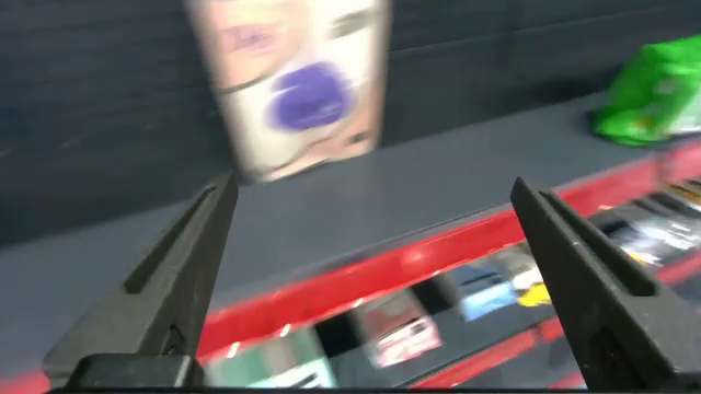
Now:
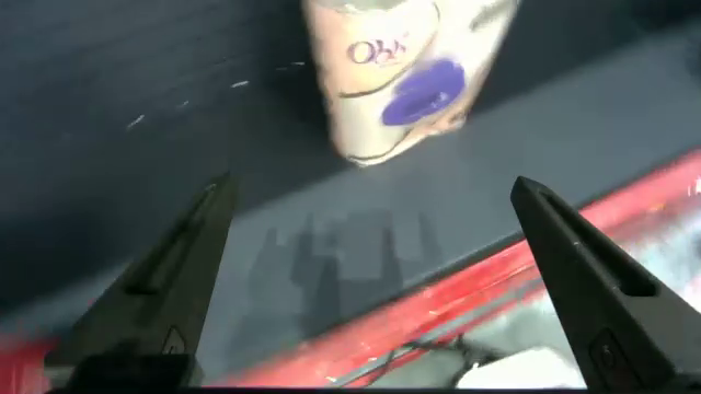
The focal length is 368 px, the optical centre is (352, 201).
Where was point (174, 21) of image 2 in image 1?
[136, 51]
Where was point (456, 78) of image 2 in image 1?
[339, 86]
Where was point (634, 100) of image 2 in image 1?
[516, 143]
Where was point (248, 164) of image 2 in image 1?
[170, 167]
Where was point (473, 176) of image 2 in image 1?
[364, 187]
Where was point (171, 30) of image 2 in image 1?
[132, 57]
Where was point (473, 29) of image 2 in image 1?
[334, 37]
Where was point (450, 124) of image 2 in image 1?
[351, 146]
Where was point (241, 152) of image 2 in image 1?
[168, 159]
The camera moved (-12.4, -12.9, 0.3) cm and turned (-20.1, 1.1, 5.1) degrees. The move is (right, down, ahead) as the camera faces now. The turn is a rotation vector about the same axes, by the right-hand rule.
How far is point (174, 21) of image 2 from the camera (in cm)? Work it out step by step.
Same point in image 1: (136, 51)
Lens distortion: small
With the camera's turn undone = (136, 51) rotated by (20.1, -1.1, -5.1) degrees = (50, -109)
Disparity in y = -109 - 21 = -130 px
Pixels from centre = -109 - 201 = -310 px
Depth = (focal length * move down - pixels from centre * move ahead) / disparity = (368 * (-12.9) - (-310) * 0.3) / (-130) = (-4747.2 - (-93)) / (-130) = -4654.2 / (-130) = 35.8 cm
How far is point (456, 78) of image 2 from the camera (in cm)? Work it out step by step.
Same point in image 1: (339, 86)
Lens distortion: small
With the camera's turn undone = (339, 86) rotated by (20.1, -1.1, -5.1) degrees = (310, -78)
Disparity in y = -78 - 78 = -156 px
Pixels from centre = -78 - 201 = -279 px
Depth = (focal length * move down - pixels from centre * move ahead) / disparity = (368 * (-12.9) - (-279) * 0.3) / (-156) = (-4747.2 - (-83.7)) / (-156) = -4663.5 / (-156) = 29.9 cm
